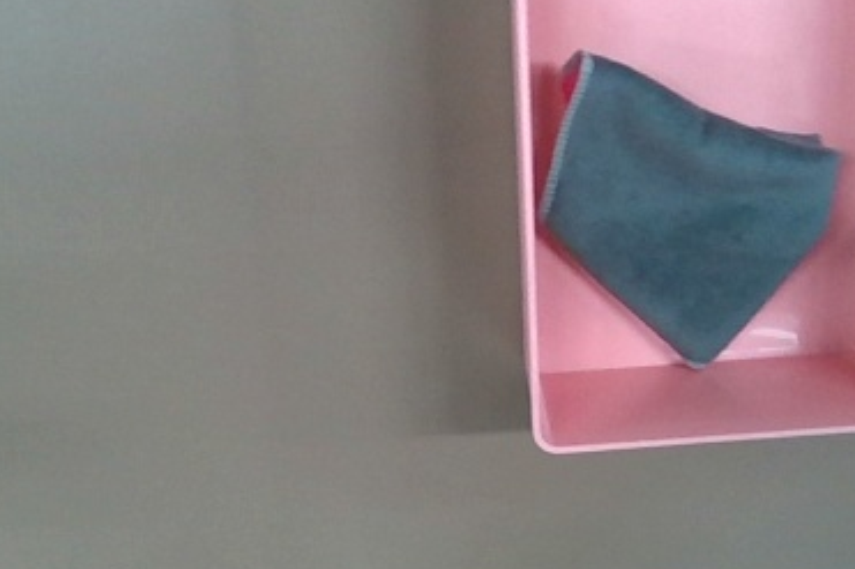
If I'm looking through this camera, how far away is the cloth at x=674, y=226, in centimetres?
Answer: 55.8 cm
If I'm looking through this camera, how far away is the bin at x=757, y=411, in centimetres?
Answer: 53.4 cm
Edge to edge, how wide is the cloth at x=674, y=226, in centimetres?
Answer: 16.6 cm
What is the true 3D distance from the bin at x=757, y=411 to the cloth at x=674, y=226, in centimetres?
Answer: 12.3 cm
